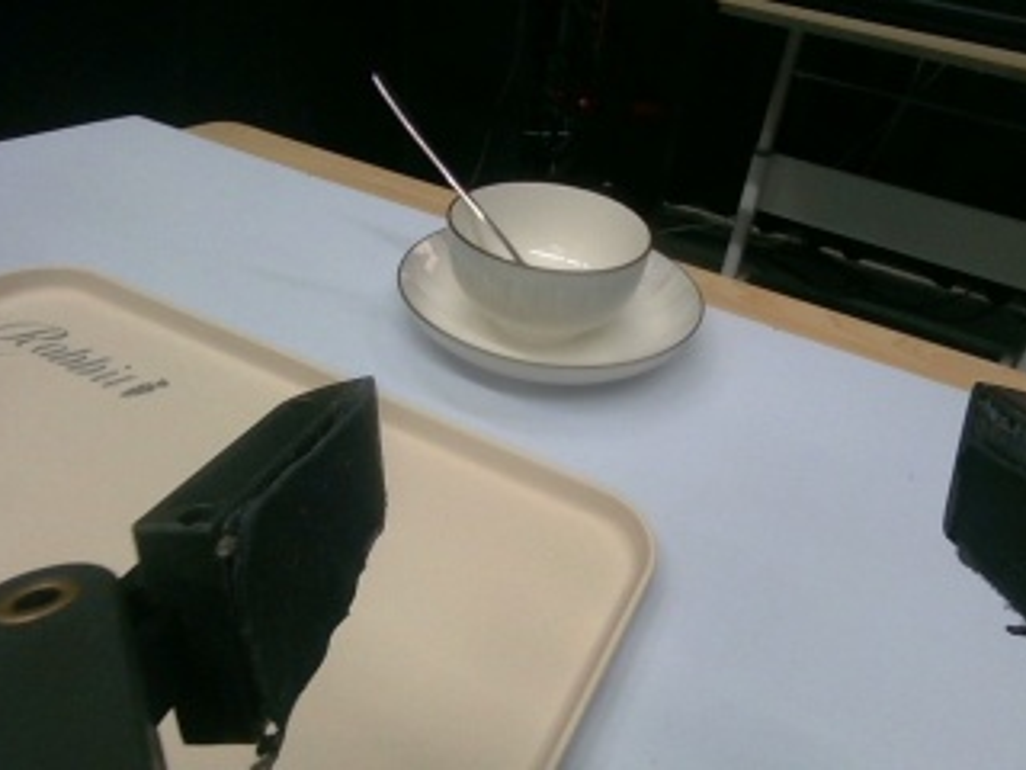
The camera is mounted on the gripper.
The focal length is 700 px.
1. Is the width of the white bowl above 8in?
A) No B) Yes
A
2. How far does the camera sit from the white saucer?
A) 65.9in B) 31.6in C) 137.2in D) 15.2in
D
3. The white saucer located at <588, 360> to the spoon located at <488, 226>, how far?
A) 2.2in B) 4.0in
B
